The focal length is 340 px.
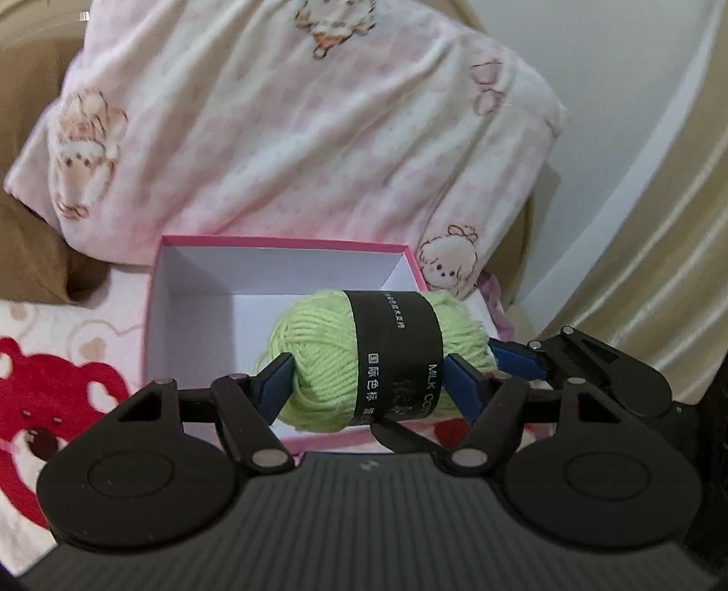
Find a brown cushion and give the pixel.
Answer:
(27, 263)

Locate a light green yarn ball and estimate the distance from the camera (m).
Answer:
(328,358), 0.139 m

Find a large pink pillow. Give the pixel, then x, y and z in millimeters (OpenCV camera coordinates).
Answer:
(296, 136), at (-75, -159, 334)

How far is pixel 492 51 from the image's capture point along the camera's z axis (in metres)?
0.346

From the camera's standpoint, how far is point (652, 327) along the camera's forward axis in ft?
1.898

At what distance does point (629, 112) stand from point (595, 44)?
0.920 ft

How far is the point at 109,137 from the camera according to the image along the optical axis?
0.218 m

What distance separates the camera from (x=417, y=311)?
0.154 m

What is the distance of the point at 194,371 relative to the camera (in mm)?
313

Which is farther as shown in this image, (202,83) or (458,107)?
(458,107)

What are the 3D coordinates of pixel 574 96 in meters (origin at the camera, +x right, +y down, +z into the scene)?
(0.492, -0.446, 0.602)

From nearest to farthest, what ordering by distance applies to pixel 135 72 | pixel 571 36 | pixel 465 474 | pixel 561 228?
pixel 465 474
pixel 135 72
pixel 571 36
pixel 561 228

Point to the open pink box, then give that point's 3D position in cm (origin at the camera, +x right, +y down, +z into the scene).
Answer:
(199,318), at (-18.9, 3.8, 35.3)

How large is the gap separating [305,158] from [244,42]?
14.8cm

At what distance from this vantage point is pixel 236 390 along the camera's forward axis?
0.307 feet

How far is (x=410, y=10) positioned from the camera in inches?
11.06

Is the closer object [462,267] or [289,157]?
[289,157]

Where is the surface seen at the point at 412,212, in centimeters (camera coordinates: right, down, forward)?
(6.0, -9.4, 43.3)

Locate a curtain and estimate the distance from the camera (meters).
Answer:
(659, 272), 0.566 meters

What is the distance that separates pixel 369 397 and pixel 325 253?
26.3 cm

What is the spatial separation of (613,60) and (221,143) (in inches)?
34.94

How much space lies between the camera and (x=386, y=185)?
1.341 feet
